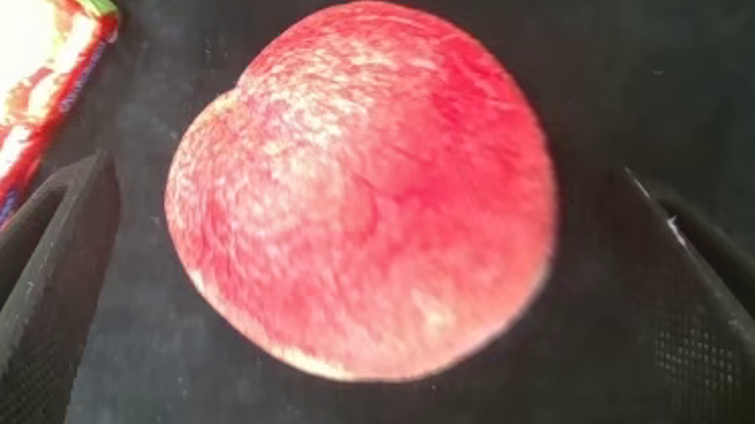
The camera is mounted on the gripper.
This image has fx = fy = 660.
The red peach at x=362, y=189 lies at roughly 9cm from the camera.
The real-world width of the red peach at x=362, y=189 is close to 6cm.
